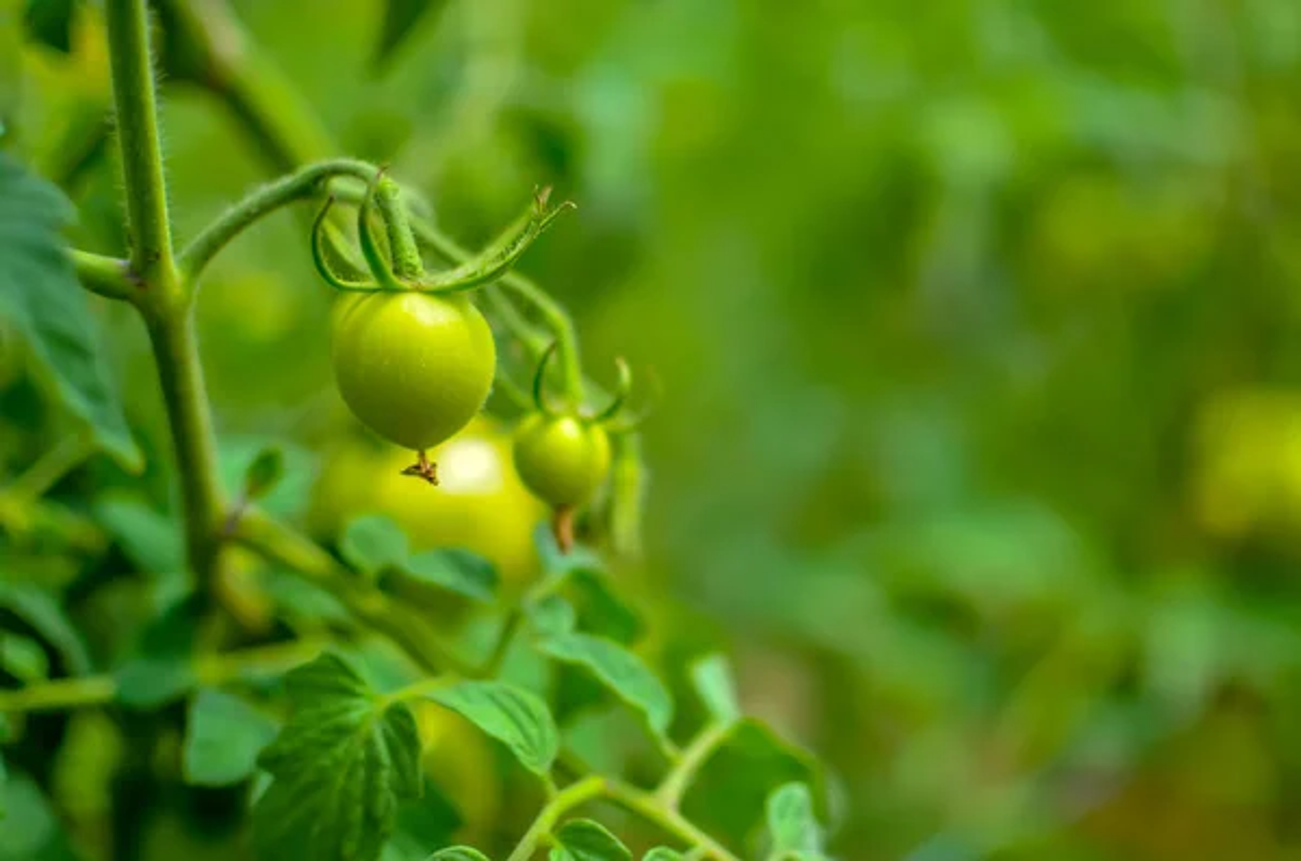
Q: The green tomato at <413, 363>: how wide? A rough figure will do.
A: roughly 2 cm
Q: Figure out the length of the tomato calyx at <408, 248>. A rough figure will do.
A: roughly 3 cm
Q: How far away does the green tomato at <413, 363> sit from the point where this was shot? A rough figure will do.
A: roughly 25 cm
